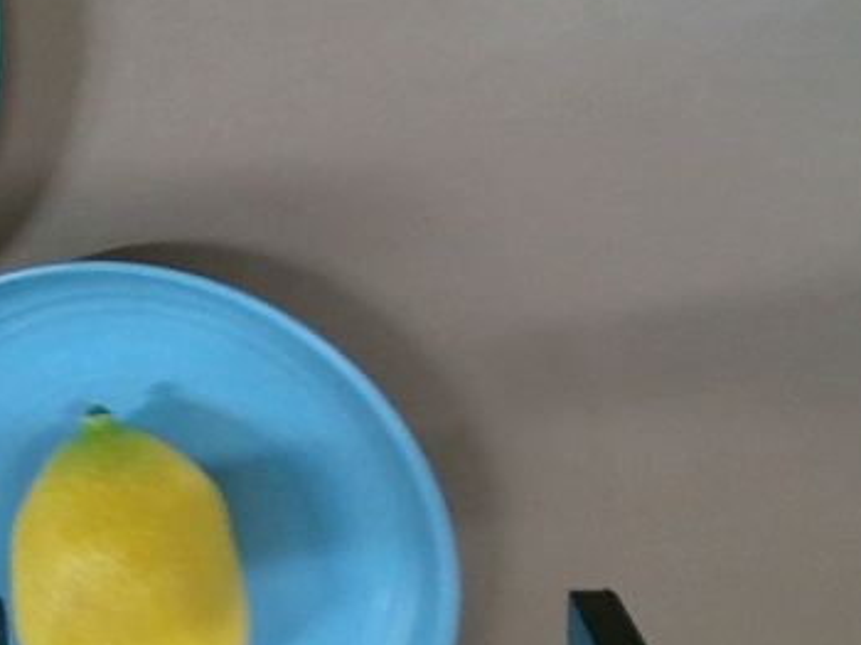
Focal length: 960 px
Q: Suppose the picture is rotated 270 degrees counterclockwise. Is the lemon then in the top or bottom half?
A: Top.
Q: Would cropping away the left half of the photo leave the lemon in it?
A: No.
